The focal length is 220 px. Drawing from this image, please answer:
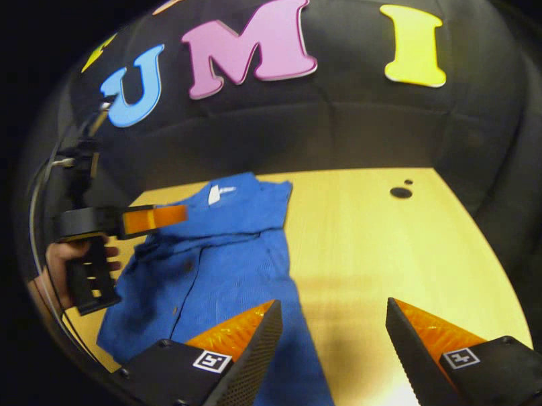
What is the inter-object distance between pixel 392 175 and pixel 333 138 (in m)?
0.201

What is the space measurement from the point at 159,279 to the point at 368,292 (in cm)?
37.4

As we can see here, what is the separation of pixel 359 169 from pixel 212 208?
16.78 inches

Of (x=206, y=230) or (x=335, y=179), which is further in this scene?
(x=335, y=179)

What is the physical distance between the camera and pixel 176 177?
0.765 m

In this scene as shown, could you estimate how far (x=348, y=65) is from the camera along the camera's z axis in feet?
1.277

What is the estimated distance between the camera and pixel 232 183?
645mm

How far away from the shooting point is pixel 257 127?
0.571 metres

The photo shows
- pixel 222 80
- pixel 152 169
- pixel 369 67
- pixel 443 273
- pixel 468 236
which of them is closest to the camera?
pixel 443 273

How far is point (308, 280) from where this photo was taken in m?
0.299

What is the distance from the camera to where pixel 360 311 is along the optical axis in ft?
0.748

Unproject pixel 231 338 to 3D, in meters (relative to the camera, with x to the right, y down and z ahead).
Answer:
(-0.027, 0.079, 0.092)

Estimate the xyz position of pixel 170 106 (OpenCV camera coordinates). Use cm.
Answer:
(-34.2, -34.3, 56.5)

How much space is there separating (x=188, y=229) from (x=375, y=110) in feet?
1.789

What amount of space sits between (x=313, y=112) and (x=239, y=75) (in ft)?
0.774

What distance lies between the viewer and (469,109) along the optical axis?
34.0 cm

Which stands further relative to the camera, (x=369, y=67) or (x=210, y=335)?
(x=369, y=67)

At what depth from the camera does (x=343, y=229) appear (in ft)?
1.242

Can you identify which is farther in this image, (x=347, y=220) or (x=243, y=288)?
(x=347, y=220)

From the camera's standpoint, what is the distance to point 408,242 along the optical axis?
0.994ft

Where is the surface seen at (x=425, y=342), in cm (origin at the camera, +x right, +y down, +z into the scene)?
(6.8, 7.6, 6.1)

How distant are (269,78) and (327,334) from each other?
1.964 ft

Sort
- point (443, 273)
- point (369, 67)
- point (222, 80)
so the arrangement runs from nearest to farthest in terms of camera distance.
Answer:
point (443, 273)
point (369, 67)
point (222, 80)
